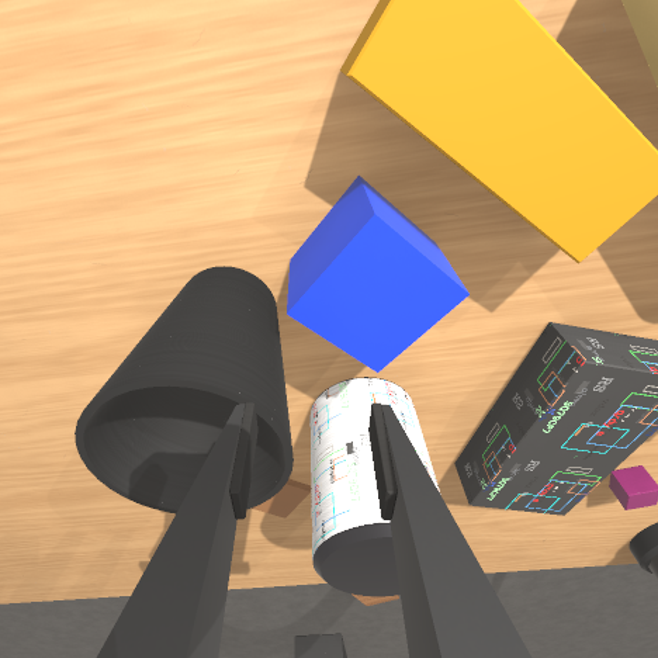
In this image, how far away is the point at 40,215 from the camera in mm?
197

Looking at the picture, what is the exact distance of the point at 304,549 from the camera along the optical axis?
401 mm

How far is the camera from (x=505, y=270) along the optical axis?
9.07 inches

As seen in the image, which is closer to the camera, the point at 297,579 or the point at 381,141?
the point at 381,141

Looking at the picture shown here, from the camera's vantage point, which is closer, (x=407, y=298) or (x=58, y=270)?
(x=407, y=298)

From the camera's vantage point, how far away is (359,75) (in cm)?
14.2

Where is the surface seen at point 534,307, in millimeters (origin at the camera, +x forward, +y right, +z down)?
(245, 121, -12)

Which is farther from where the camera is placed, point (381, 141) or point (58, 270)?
point (58, 270)

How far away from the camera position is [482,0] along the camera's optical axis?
0.439 feet

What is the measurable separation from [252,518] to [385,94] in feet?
1.159

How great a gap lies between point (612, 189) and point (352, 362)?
155mm

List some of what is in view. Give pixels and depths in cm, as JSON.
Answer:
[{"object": "cup", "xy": [186, 423], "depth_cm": 19.7}, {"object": "block", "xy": [370, 279], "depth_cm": 16.6}, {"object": "box", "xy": [571, 418], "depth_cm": 24.5}, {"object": "tile", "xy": [286, 499], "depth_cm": 33.9}, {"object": "can", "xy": [352, 487], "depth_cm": 20.0}]

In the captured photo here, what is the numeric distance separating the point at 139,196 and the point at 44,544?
1.293 ft

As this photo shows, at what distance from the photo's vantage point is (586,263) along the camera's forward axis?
0.757ft

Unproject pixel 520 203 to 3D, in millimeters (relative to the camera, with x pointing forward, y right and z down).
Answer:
(171, 78, -51)

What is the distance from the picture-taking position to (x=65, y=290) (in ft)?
0.726

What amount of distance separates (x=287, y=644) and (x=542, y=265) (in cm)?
281.5

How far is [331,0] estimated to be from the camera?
0.526 feet
